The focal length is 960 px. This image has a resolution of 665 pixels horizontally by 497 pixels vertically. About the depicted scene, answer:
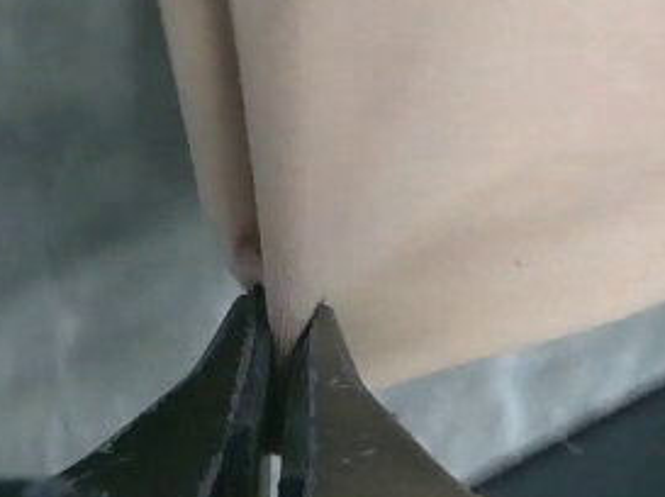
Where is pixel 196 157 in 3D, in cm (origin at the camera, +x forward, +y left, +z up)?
(18.2, 2.6, 1.8)

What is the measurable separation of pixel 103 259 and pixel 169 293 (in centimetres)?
1.8

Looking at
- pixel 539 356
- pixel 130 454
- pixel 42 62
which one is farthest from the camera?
pixel 539 356

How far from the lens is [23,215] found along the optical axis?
0.17m

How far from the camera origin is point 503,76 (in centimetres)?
21.2

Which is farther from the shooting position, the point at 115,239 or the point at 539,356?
the point at 539,356

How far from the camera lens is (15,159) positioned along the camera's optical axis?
0.555 ft

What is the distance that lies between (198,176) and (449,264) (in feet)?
0.21

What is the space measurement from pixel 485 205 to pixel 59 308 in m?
0.10

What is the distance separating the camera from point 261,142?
0.596ft

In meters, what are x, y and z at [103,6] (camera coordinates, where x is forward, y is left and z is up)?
(0.167, 0.041, 0.043)

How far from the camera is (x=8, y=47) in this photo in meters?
0.16

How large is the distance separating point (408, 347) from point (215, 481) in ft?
0.45

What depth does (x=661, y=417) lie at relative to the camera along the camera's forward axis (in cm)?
34.6

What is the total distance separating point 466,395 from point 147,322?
112mm

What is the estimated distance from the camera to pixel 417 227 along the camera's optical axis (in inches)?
8.19

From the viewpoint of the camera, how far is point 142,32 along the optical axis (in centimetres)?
17.3

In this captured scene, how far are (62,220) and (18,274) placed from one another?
0.042ft

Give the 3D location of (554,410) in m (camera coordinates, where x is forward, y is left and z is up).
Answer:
(0.308, -0.071, -0.052)

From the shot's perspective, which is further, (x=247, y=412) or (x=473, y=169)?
(x=473, y=169)

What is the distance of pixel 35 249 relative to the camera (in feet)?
0.59

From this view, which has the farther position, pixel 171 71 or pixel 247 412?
pixel 171 71

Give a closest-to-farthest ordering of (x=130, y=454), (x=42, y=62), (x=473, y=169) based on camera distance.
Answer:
(x=130, y=454)
(x=42, y=62)
(x=473, y=169)
